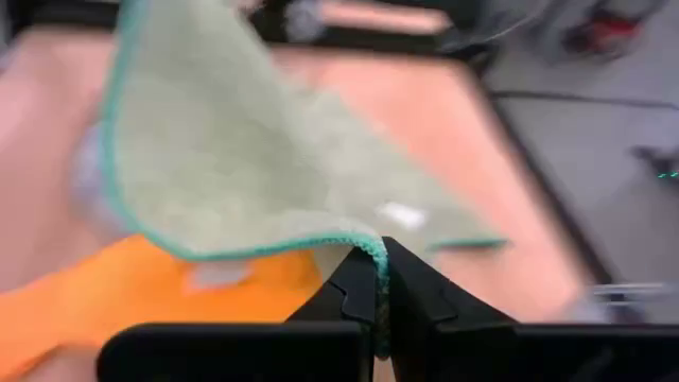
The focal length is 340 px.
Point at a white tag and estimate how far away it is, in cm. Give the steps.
Pixel: (406, 215)
Edges: (384, 204), (424, 224)
Span in the image = √((424 − 384)² + (224 − 204)²) = 45 px
Real span ≈ 5.5 cm
Distance = focal length × real span / span in the image = 340 × 5.5 / 45 = 41.6 cm
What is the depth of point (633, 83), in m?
2.760
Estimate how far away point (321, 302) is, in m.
0.065
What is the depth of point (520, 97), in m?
2.295
